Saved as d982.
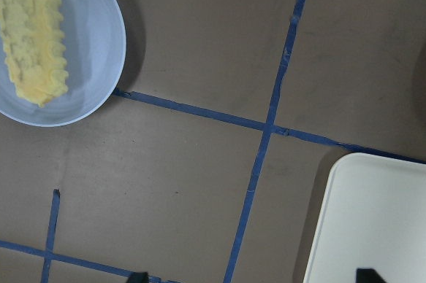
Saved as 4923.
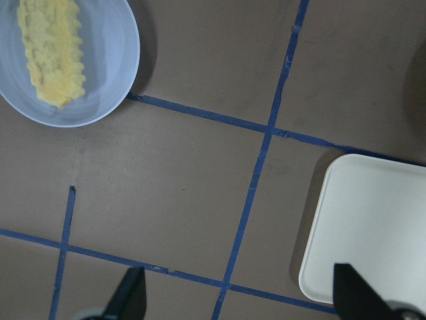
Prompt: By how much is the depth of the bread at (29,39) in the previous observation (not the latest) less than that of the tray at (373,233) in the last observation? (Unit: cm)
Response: 7.5 cm

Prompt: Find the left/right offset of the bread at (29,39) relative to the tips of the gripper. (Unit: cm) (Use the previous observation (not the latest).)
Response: left: 22.2 cm

